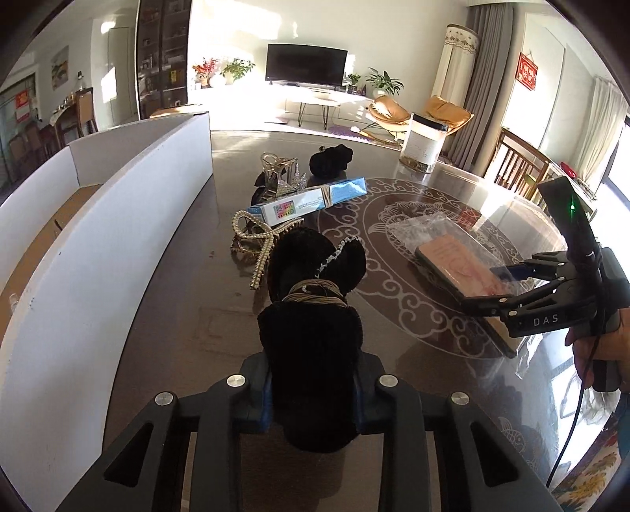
the depth at the spot at pixel (463, 254)? Reply in plain English. Answer: Roughly 0.252 m.
Is the spot at pixel (122, 134) nearer the camera than the spot at pixel (173, 93) is? Answer yes or no. Answer: yes
Next, the distance between the spot at pixel (123, 217) and the spot at pixel (463, 254). Reply in plain English. Answer: Best guess: 0.348 m.
Less than 0.31 m from the camera: is that where the spot at pixel (425, 345) is? Answer yes or no. Answer: yes
Estimate the real-world distance between the spot at pixel (173, 93) and the spot at pixel (512, 204). Reply in plain English. Answer: I get 3.445 m.
Check whether the spot at pixel (347, 78) lies at a greater depth than the spot at pixel (123, 217). Answer yes or no. Answer: yes
What distance is there between the spot at pixel (122, 134) and the spot at pixel (347, 78)? Reply in plain English. Answer: About 2.845 m, straight-line.
